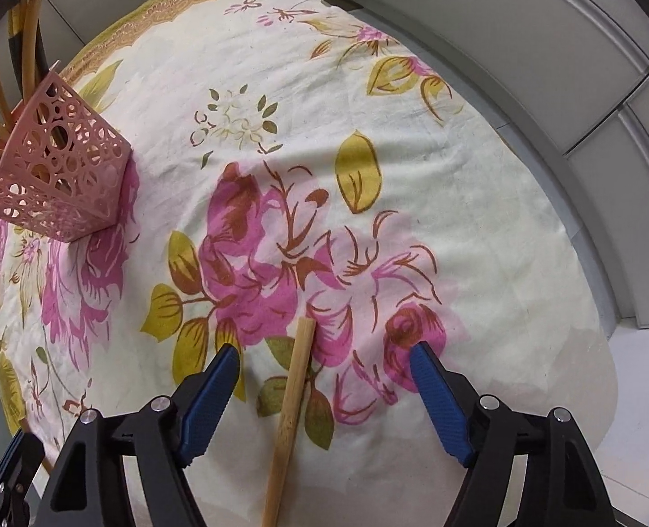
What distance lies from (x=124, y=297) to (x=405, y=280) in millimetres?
158

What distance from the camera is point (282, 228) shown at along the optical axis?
0.437 ft

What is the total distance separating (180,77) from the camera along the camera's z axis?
17.1 cm

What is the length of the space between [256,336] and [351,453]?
7.2cm

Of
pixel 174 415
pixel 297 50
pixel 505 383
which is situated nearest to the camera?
pixel 174 415

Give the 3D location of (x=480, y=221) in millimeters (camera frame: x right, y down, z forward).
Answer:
(79, -22, 125)

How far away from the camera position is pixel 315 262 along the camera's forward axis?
0.422ft

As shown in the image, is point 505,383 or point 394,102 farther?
point 394,102

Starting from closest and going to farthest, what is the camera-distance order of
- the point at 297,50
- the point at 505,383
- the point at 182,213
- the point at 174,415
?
the point at 174,415, the point at 505,383, the point at 182,213, the point at 297,50

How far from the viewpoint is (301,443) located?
11.0 centimetres

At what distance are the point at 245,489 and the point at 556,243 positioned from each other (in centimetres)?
22.0

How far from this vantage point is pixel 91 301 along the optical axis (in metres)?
0.14

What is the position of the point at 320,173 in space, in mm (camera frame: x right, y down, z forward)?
(-2, -46, 138)

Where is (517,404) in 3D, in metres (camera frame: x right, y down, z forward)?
(0.100, 0.071, 0.103)

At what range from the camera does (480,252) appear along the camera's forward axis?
12.2cm

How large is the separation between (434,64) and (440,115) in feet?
2.04

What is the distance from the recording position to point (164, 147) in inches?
6.08

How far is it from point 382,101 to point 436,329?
0.13m

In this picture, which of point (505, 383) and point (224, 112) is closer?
point (505, 383)

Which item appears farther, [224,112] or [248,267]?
[224,112]

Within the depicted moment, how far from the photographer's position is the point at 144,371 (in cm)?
12.4

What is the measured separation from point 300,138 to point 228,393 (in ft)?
0.43

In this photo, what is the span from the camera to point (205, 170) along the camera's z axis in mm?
145
